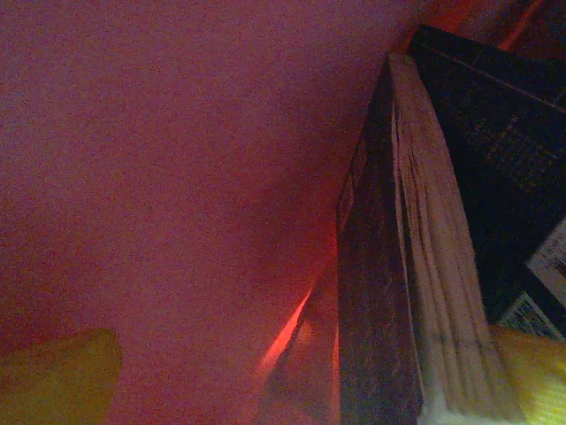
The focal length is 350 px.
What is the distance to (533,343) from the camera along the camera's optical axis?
0.248 ft

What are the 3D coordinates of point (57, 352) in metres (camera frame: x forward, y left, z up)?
(0.076, 0.050, -0.030)

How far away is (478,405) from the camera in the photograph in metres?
0.061

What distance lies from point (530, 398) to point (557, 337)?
0.080ft

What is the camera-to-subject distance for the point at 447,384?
63 millimetres

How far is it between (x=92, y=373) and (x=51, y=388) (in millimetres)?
14

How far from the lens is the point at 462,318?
7.2 cm

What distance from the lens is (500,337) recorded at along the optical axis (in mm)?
76

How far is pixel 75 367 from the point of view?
7.5 cm

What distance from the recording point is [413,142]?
10.8 centimetres

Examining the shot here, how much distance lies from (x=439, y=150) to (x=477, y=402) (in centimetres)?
7.1

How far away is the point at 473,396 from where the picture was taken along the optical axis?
6.2 cm

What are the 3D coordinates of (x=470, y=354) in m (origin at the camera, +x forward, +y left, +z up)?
(0.067, -0.036, -0.027)
